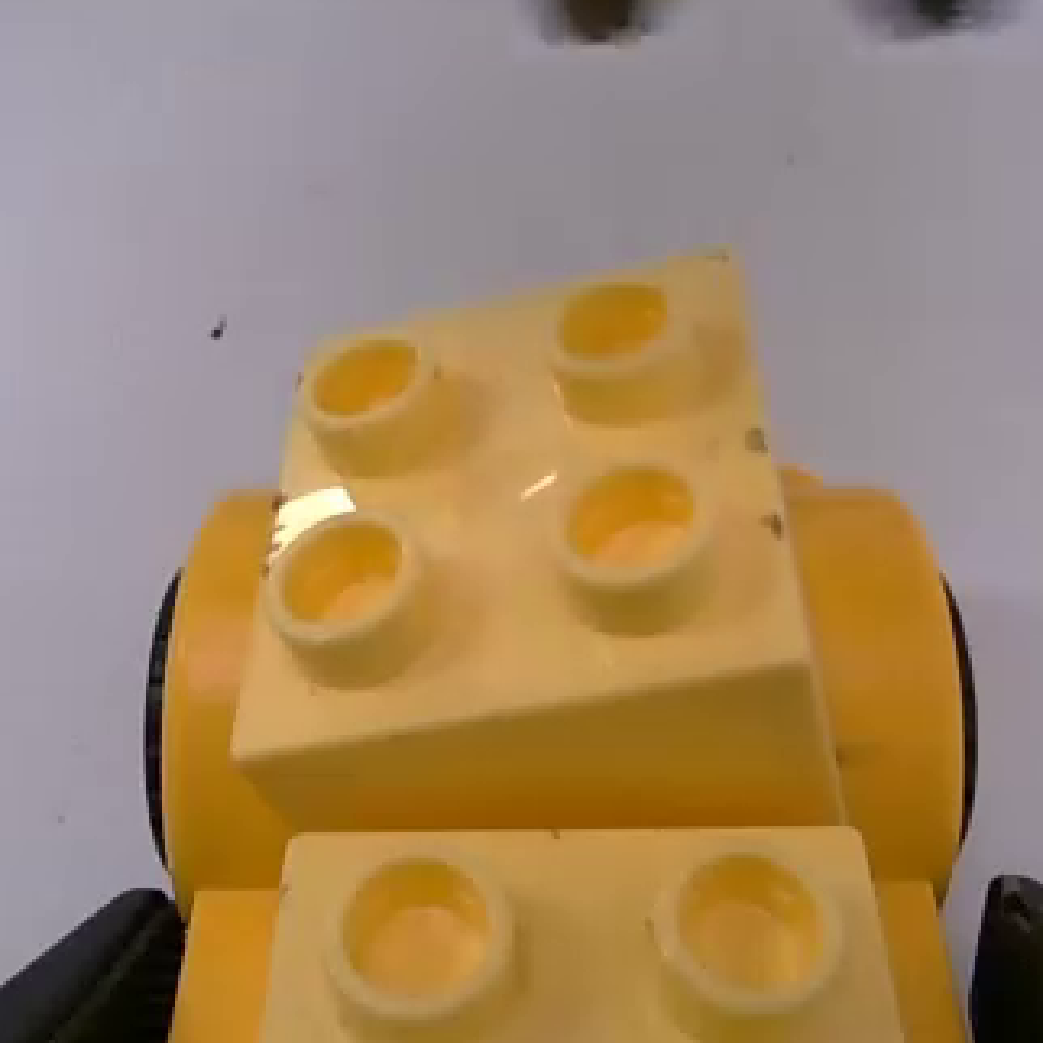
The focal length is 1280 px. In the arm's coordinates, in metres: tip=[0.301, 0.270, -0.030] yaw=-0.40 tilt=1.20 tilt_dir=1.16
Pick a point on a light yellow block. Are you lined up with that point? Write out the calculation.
Light yellow block: at (545, 1041)
Where the gripper would land if it went straight down: (576, 956)
Gap right in the image ≈ -0.002 m
Gap up in the image ≈ -0.016 m
Image right, in the arm's axes = (cos(yaw), sin(yaw)) = (cos(-0.40), sin(-0.40)) = (0.921, -0.389)
Image up, in the arm's axes = (-sin(yaw), cos(yaw)) = (0.389, 0.921)
Move = gap right * image right + gap up * image up = -0.002 * (0.921, -0.389) + (-0.016) * (0.389, 0.921) = (-0.008, -0.014) m
Goal = tip + move = (0.301, 0.270) + (-0.008, -0.014) = (0.293, 0.256) m
Distance to move = sqrt((-0.008)^2 + (-0.014)^2) = 0.016 m
Lined up (within 0.02 m)? 0.016 < 0.02, so yes
